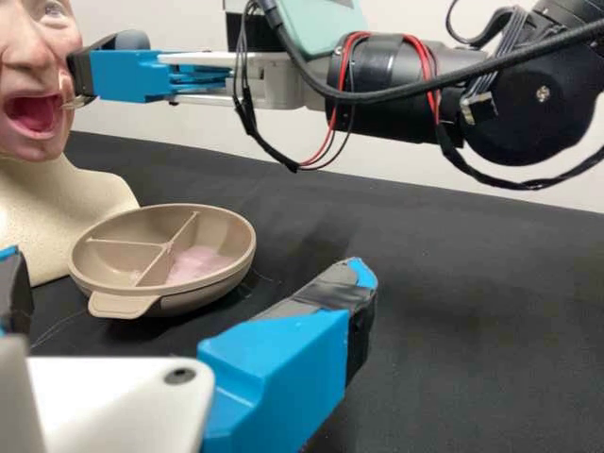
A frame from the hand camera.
3D distance between the spot at (580, 56) and the spot at (460, 144) ... 75 mm.
farther of the spot at (580, 56) and the spot at (427, 69) ... The spot at (427, 69).
the spot at (460, 144) observed depth ... 265 mm.
